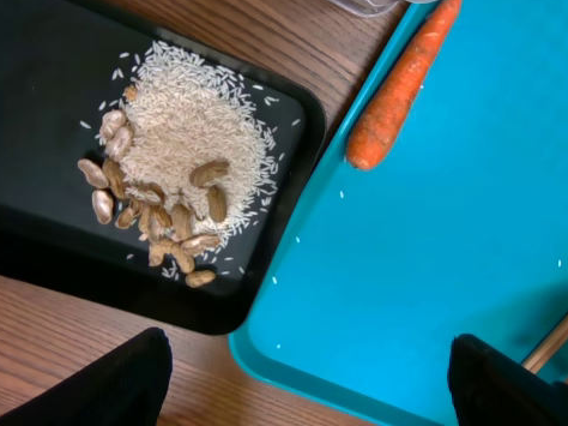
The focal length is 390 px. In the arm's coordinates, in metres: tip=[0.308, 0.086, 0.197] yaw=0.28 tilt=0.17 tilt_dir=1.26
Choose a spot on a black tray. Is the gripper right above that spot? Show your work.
Black tray: pixel (26, 48)
Where the gripper would land: (284, 172)
Offset right in the picture: about -0.162 m
Offset up in the picture: about 0.082 m
Picture right, in the arm's axes = (cos(yaw), sin(yaw)) = (cos(0.28), sin(0.28)) = (0.961, 0.276)
Picture up, in the arm's axes = (-sin(yaw), cos(yaw)) = (-0.276, 0.961)
Move = offset right * picture right + offset up * picture up = -0.162 * (0.961, 0.276) + 0.082 * (-0.276, 0.961) = (-0.178, 0.034) m
Goal = tip + move = (0.308, 0.086) + (-0.178, 0.034) = (0.130, 0.120) m
Distance to move = sqrt((-0.178)^2 + 0.034^2) = 0.181 m
Lined up (within 0.02 m)? 0.181 >= 0.02, so no
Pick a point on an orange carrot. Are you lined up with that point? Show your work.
Orange carrot: pixel (378, 126)
Where the gripper would land: (284, 172)
Offset right in the picture: about 0.061 m
Offset up in the picture: about 0.035 m
Picture right, in the arm's axes = (cos(yaw), sin(yaw)) = (cos(0.28), sin(0.28)) = (0.961, 0.276)
Picture up, in the arm's axes = (-sin(yaw), cos(yaw)) = (-0.276, 0.961)
Move = offset right * picture right + offset up * picture up = 0.061 * (0.961, 0.276) + 0.035 * (-0.276, 0.961) = (0.049, 0.050) m
Goal = tip + move = (0.308, 0.086) + (0.049, 0.050) = (0.357, 0.136) m
Distance to move = sqrt(0.049^2 + 0.050^2) = 0.070 m
Lined up (within 0.02 m)? 0.070 >= 0.02, so no
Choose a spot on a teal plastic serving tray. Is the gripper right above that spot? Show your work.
Teal plastic serving tray: pixel (458, 241)
Where the gripper would land: (284, 172)
Offset right in the picture: about 0.140 m
Offset up in the picture: about -0.059 m
Picture right, in the arm's axes = (cos(yaw), sin(yaw)) = (cos(0.28), sin(0.28)) = (0.961, 0.276)
Picture up, in the arm's axes = (-sin(yaw), cos(yaw)) = (-0.276, 0.961)
Move = offset right * picture right + offset up * picture up = 0.140 * (0.961, 0.276) + (-0.059) * (-0.276, 0.961) = (0.151, -0.018) m
Goal = tip + move = (0.308, 0.086) + (0.151, -0.018) = (0.459, 0.068) m
Distance to move = sqrt(0.151^2 + (-0.018)^2) = 0.152 m
Lined up (within 0.02 m)? 0.152 >= 0.02, so no
